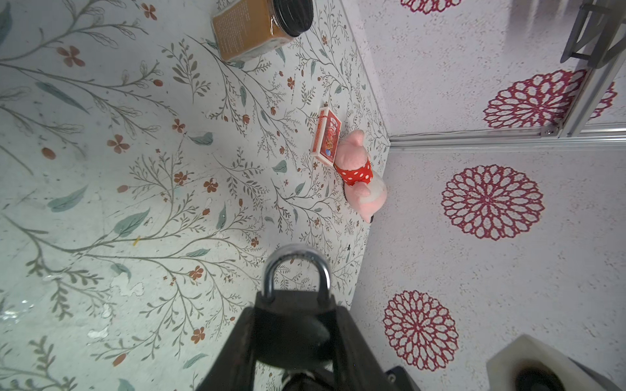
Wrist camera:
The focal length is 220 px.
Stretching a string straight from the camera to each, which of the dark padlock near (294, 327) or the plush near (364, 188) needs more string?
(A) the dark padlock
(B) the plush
(B) the plush
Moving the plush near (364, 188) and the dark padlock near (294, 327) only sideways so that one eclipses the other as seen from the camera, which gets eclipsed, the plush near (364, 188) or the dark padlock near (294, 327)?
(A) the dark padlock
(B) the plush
(B) the plush
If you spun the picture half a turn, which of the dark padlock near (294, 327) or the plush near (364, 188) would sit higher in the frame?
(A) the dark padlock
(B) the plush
(A) the dark padlock
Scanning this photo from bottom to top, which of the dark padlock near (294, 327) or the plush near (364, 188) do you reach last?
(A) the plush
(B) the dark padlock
(A) the plush
